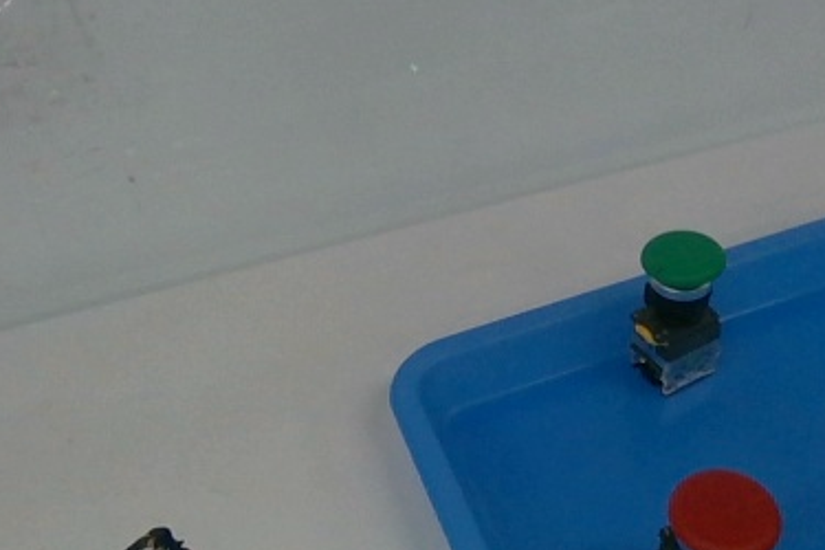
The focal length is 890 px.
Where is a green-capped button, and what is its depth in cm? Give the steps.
Pixel: (680, 258)
Edges: (641, 260), (724, 260)
Size in the image = 724 - 641 = 83 px
Real size ≈ 3.7 cm
Depth = focal length · real size / size in the image = 890 · 3.7 / 83 = 39.7 cm
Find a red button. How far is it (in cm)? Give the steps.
Pixel: (724, 515)
Edges: (674, 492), (776, 543)
Size in the image = √((776 - 674)² + (543 - 492)²) = 114 px
Real size ≈ 3.7 cm
Depth = focal length · real size / size in the image = 890 · 3.7 / 114 = 28.9 cm
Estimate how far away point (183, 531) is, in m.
0.407
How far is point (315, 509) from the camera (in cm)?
40.9
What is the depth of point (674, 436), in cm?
42.0
